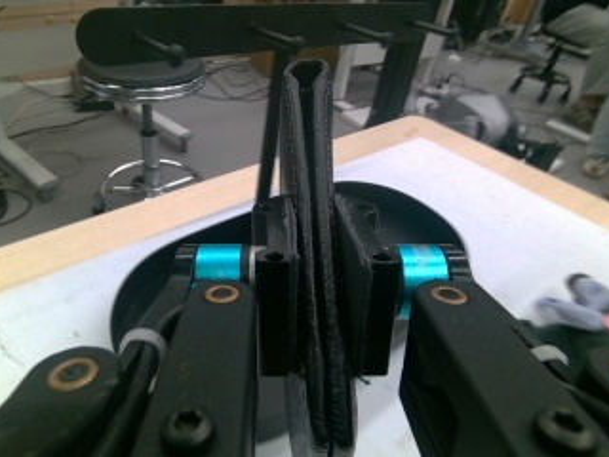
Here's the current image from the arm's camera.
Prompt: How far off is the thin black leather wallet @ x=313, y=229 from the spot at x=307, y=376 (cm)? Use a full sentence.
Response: From the spot at x=307, y=376 to the thin black leather wallet @ x=313, y=229 it is 3.5 cm.

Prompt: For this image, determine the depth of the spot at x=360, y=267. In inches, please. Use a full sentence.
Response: The spot at x=360, y=267 has a depth from the camera of 3.3 in.

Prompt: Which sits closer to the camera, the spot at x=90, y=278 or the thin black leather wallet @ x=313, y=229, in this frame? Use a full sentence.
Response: From the camera's viewpoint, the closer of the spot at x=90, y=278 and the thin black leather wallet @ x=313, y=229 is the thin black leather wallet @ x=313, y=229.

